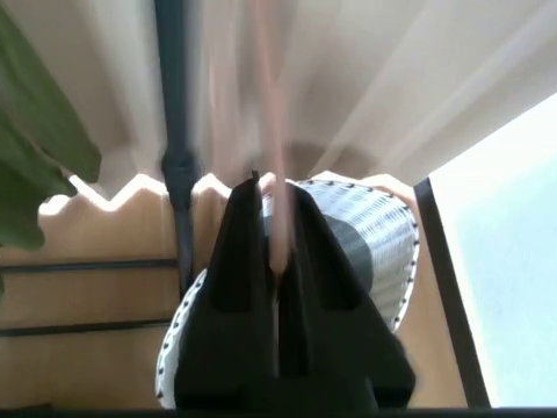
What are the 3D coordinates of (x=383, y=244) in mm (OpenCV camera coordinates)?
(215, 74, 810)

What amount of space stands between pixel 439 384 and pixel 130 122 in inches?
42.60

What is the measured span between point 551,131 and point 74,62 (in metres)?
0.92

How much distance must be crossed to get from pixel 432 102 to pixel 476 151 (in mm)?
283

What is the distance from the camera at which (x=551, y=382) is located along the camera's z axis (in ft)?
2.90

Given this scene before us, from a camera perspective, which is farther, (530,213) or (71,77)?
(530,213)

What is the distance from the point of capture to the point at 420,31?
0.63 metres

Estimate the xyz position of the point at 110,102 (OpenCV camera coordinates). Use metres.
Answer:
(-0.307, -0.194, 0.659)

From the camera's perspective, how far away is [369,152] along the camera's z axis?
104.2 centimetres

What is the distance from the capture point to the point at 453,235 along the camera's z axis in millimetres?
1135

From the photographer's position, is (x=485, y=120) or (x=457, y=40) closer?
(x=457, y=40)

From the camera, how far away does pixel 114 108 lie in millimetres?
678

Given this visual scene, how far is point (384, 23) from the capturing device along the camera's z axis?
0.60 metres

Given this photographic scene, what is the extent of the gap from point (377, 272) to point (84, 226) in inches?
28.57

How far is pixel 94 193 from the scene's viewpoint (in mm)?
959

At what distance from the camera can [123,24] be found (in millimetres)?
498

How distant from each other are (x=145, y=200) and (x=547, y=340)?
100.8cm

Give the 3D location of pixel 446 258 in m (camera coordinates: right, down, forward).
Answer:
(0.489, 0.146, 1.160)

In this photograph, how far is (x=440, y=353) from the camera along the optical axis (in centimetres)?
113.8

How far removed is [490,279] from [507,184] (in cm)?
25.1
